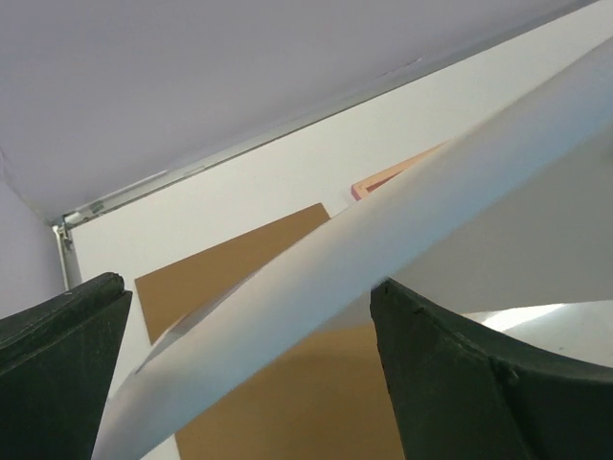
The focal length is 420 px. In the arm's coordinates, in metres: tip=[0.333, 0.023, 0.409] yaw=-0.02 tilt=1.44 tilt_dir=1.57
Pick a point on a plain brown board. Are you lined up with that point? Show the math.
Plain brown board: at (308, 411)
Spot straight below the gripper: (302, 426)
Offset right in the picture ≈ 0.008 m
Offset up in the picture ≈ 0.016 m
Picture right, in the arm's axes = (cos(yaw), sin(yaw)) = (cos(-0.02), sin(-0.02)) = (1.000, -0.020)
Picture up, in the arm's axes = (-sin(yaw), cos(yaw)) = (0.020, 1.000)
Move = offset right * picture right + offset up * picture up = 0.008 * (1.000, -0.020) + 0.016 * (0.020, 1.000) = (0.008, 0.016) m
Goal = tip + move = (0.333, 0.023) + (0.008, 0.016) = (0.341, 0.039) m
Length of the move = sqrt(0.008^2 + 0.016^2) = 0.018 m
Lined up (within 0.02 m)? 0.018 < 0.02, so yes
